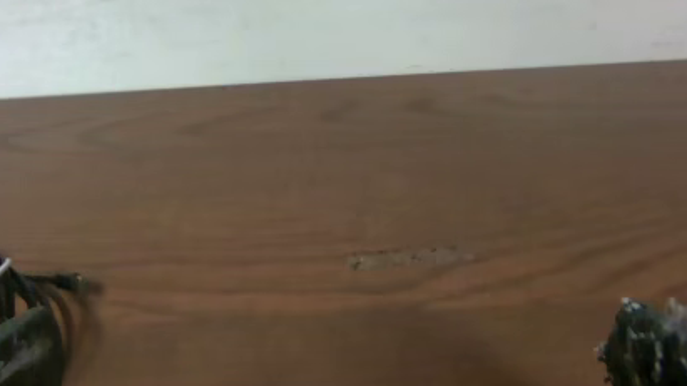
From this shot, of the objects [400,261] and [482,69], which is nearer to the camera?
[400,261]

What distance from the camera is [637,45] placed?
1.992 feet

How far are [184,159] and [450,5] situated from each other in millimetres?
321

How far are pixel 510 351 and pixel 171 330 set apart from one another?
193 millimetres

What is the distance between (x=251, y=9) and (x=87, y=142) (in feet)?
0.71

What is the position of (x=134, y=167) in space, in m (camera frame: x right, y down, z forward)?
(-0.184, -0.022, 0.472)

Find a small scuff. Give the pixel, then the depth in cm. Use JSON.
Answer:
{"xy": [405, 259], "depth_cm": 36.2}

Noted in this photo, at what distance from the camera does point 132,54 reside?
1.931 feet

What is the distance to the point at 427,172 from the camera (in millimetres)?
446

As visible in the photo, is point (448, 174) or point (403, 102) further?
point (403, 102)

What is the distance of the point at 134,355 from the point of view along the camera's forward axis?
30.7 cm

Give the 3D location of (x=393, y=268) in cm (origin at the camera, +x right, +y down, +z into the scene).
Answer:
(3.2, 4.8, 35.6)

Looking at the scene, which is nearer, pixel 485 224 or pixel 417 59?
pixel 485 224

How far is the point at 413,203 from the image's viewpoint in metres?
0.41

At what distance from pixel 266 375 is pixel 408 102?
0.34m

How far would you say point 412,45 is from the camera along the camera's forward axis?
597 mm

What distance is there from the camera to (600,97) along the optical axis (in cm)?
54.5

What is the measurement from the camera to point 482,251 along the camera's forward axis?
1.198 feet
